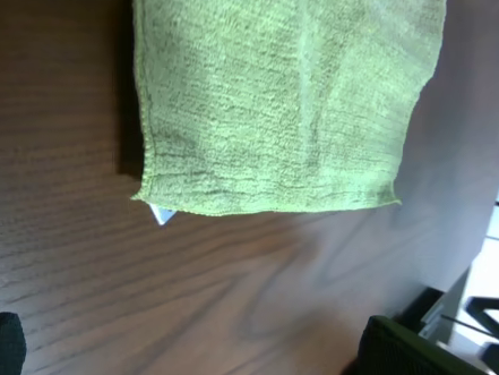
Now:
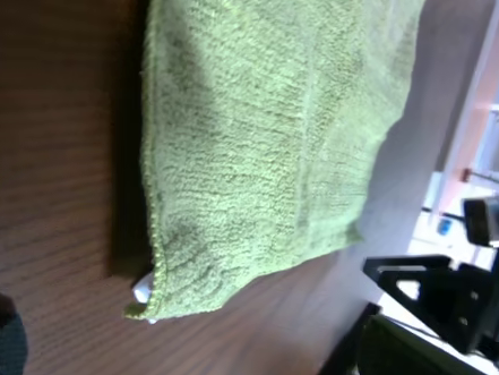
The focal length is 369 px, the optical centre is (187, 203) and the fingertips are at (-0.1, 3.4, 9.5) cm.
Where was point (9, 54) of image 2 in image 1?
out of view
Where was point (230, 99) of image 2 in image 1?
[220, 36]
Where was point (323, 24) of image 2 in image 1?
out of view
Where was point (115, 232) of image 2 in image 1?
[123, 136]
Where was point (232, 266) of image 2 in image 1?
[236, 190]
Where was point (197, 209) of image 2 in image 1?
[196, 129]
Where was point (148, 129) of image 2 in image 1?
[139, 45]
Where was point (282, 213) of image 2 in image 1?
[287, 149]
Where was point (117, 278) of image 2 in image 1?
[128, 177]
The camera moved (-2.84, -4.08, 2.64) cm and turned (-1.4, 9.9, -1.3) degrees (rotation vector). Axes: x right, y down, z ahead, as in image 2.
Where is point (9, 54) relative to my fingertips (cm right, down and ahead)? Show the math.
In image 1: out of view, so can't triangulate
Depth by eye ≈ 7.8 cm
Right of the camera = (x − centre x) × depth / focal length = (9 − 187) × 7.8 / 369 = -3.8 cm
Down from the camera = (y − centre y) × depth / focal length = (54 − 203) × 7.8 / 369 = -3.1 cm
From the fingertips = (right, down, depth) − fingertips = (-3.8, -3.1, 7.8) − (-0.1, 3.4, 9.5) = (-3.7, -6.5, -1.7) cm
Between the fingers? no
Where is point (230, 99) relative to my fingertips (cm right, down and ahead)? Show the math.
In image 1: (220, 36)
Lens distortion: small
With the camera's turn undone = (220, 36) rotated by (1.4, -9.9, 1.3) degrees = (160, 25)
Parallax in y = 25 − 99 = -74 px
Pixels from centre = 25 − 203 = -178 px
Depth = (focal length × move down − pixels from centre × move ahead) / parallax = (369 × (-4.08) − (-178) × 2.64) / (-74) = (-1505.52 − (-469.92)) / (-74) = -1035.6 / (-74) = 14.0 cm
Right of the camera = (x − centre x) × depth / focal length = (230 − 187) × 14.0 / 369 = 1.6 cm
Down from the camera = (y − centre y) × depth / focal length = (99 − 203) × 14.0 / 369 = -3.9 cm
From the fingertips = (right, down, depth) − fingertips = (1.6, -3.9, 14.0) − (-0.1, 3.4, 9.5) = (1.7, -7.3, 4.5) cm
Between the fingers? no
